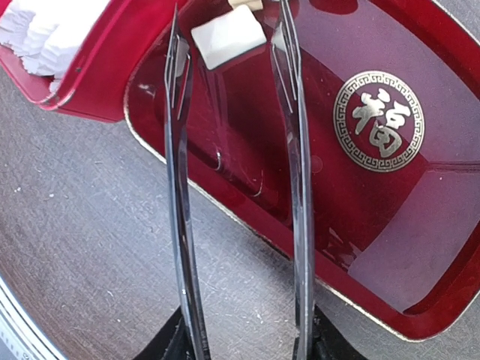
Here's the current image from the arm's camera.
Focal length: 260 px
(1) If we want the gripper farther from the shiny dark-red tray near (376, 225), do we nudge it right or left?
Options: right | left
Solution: left
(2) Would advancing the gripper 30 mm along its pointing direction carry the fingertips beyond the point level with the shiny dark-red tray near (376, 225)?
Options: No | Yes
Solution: No
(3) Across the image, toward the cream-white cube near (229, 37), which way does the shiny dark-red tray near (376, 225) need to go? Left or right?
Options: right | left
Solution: left
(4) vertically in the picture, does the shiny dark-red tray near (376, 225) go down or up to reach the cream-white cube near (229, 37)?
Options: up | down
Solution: up
